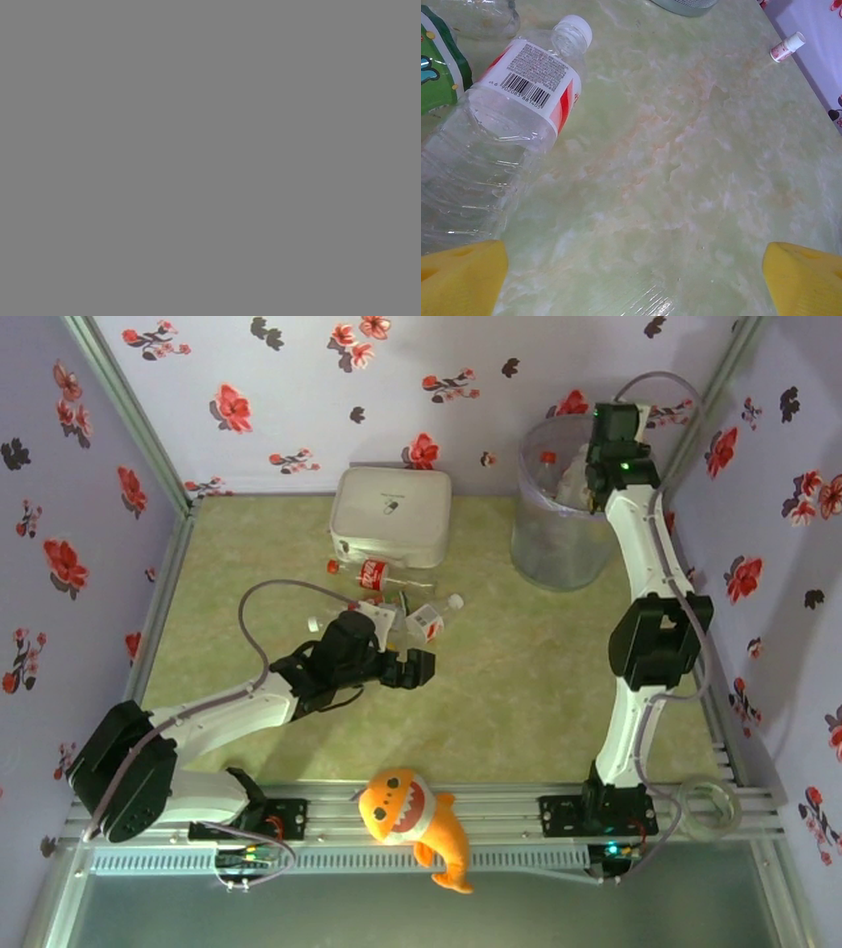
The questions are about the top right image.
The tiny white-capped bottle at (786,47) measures 3.0 cm across.
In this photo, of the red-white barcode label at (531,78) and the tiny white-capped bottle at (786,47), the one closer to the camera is the red-white barcode label.
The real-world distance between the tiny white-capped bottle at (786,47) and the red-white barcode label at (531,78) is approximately 46.9 cm.
